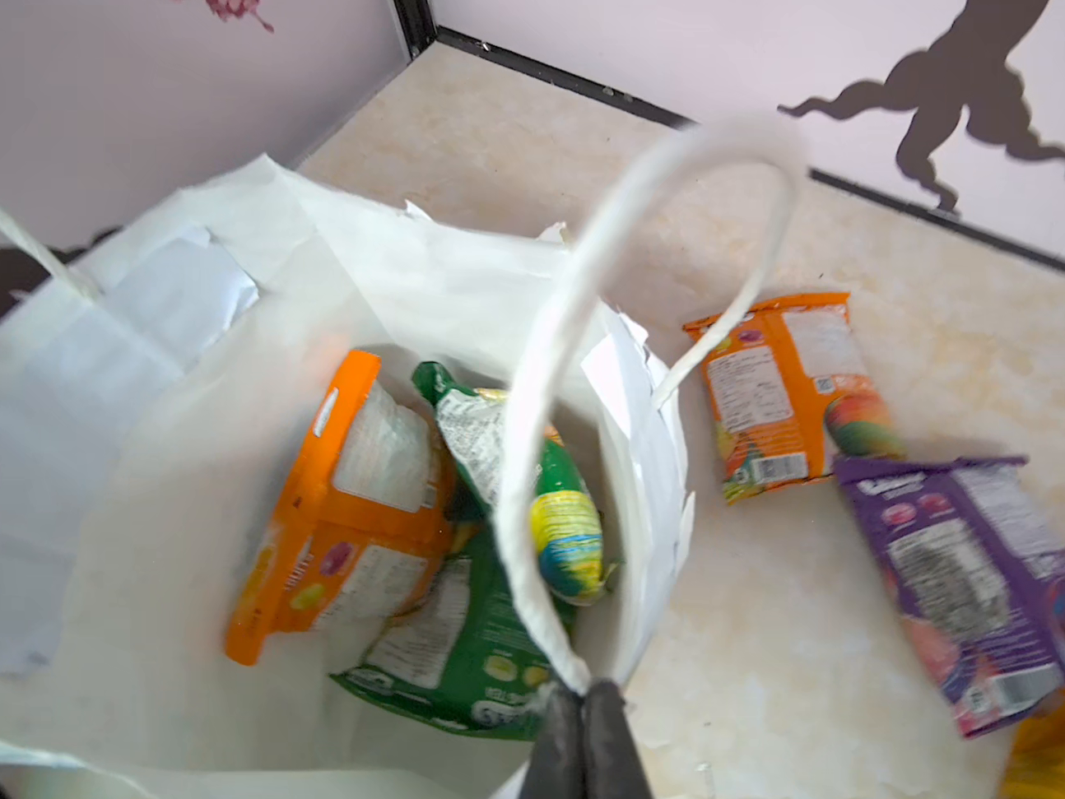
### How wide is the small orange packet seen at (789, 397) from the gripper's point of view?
4.6 inches

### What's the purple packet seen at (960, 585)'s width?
4.4 inches

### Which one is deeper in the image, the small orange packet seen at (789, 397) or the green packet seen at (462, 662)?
the small orange packet

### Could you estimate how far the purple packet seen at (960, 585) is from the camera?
12.7 inches

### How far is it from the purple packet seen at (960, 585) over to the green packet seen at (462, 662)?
11.4 inches

